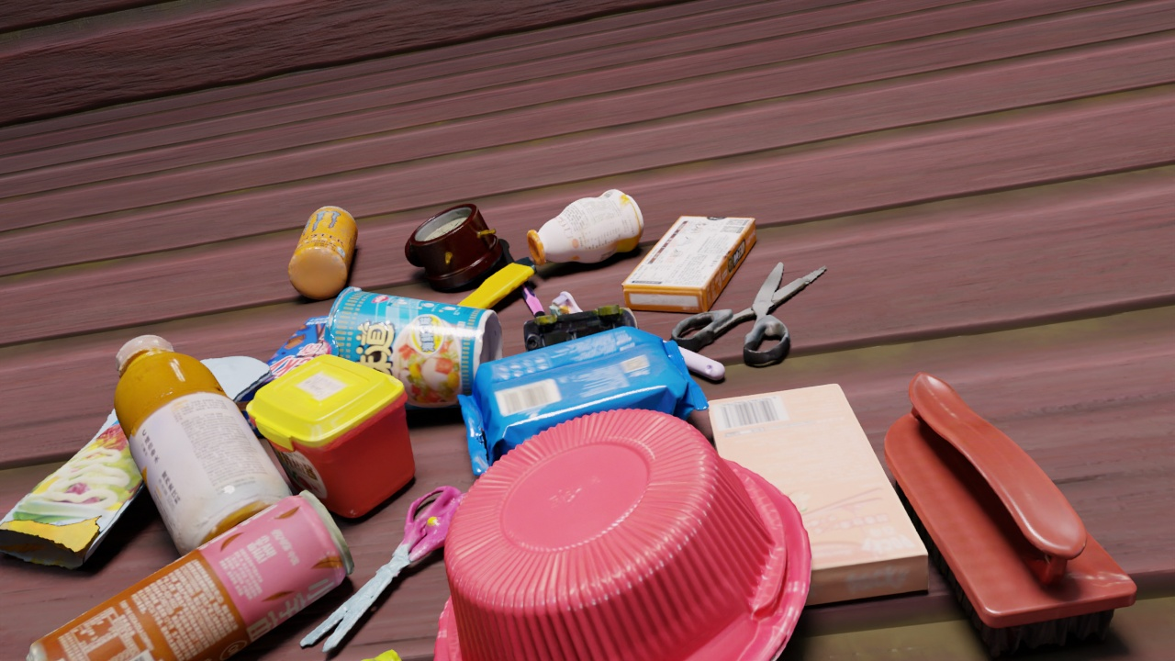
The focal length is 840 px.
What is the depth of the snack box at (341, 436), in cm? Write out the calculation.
Edge pixels: (303, 363), (388, 498)
Real size across the line of sight ≈ 10.3 cm
Apparent size = √((388 − 303)² + (498 − 363)²) = 160 px
Depth = focal length × real size / apparent size = 840 × 10.3 / 160 = 54.1 cm
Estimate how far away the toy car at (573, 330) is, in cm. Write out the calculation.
Edge pixels: (523, 337), (632, 313)
Real size across the line of sight ≈ 8.5 cm
Apparent size = √((632 − 523)² + (337 − 313)²) = 112 px
Depth = focal length × real size / apparent size = 840 × 8.5 / 112 = 63.8 cm
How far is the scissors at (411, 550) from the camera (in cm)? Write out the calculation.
Edge pixels: (456, 488), (324, 652)
Real size across the line of sight ≈ 12.0 cm
Apparent size = √((456 − 324)² + (652 − 488)²) = 211 px
Depth = focal length × real size / apparent size = 840 × 12.0 / 211 = 47.8 cm
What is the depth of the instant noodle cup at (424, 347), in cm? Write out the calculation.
Edge pixels: (326, 325), (502, 355)
Real size across the line of sight ≈ 13.2 cm
Apparent size = √((502 − 326)² + (355 − 325)²) = 179 px
Depth = focal length × real size / apparent size = 840 × 13.2 / 179 = 61.9 cm
